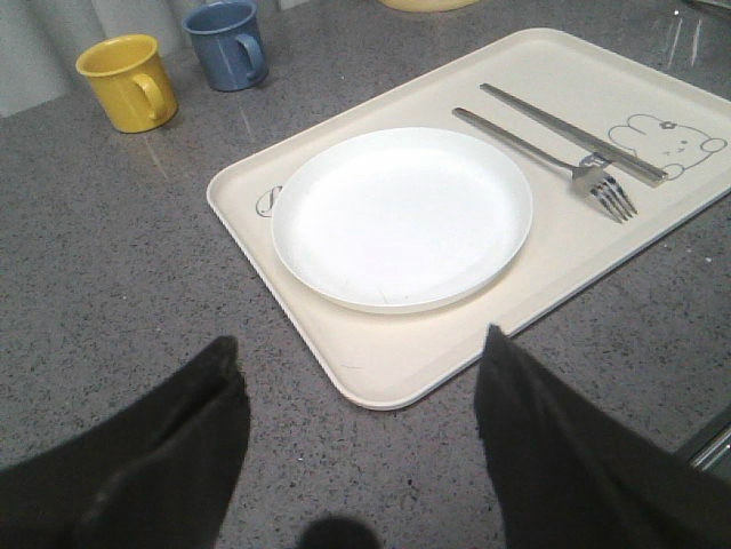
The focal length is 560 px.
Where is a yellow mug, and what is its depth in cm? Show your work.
Pixel: (122, 69)
Endpoints: (111, 39), (141, 131)
Size in pixels = sqrt((141 - 111)^2 + (131 - 39)^2) = 97 px
Real size: about 9.1 cm
Depth = focal length * real size / size in pixels = 560 * 9.1 / 97 = 52.5 cm
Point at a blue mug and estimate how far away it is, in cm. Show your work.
Pixel: (222, 29)
Endpoints: (196, 51), (261, 40)
Size in pixels = sqrt((261 - 196)^2 + (51 - 40)^2) = 66 px
Real size: about 6.8 cm
Depth = focal length * real size / size in pixels = 560 * 6.8 / 66 = 57.7 cm
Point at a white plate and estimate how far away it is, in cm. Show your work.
Pixel: (400, 220)
Endpoints: (272, 220), (530, 220)
Size in pixels = 530 - 272 = 258 px
Real size: about 18.0 cm
Depth = focal length * real size / size in pixels = 560 * 18.0 / 258 = 39.1 cm
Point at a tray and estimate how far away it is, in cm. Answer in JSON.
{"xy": [384, 360], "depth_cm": 33.1}
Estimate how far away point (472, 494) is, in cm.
27.3
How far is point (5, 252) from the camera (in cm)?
45.3
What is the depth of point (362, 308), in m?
0.35
